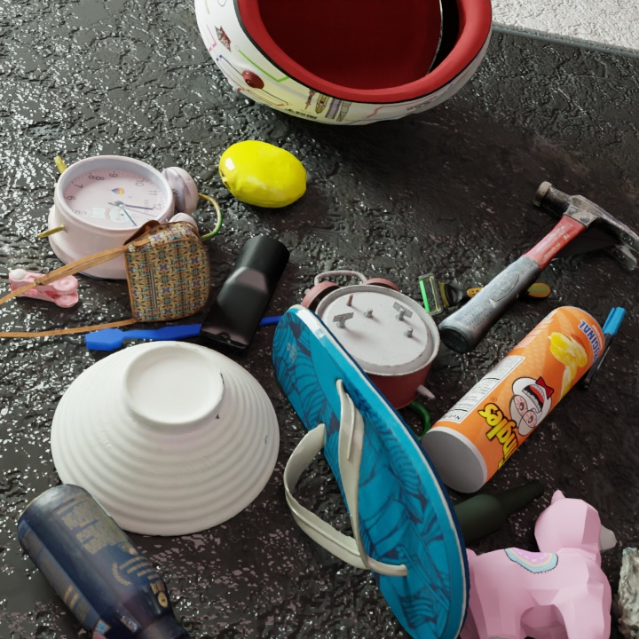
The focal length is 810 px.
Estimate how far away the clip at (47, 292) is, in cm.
69.4
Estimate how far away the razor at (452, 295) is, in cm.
82.2
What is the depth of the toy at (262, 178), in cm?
84.8
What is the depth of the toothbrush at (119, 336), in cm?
71.8
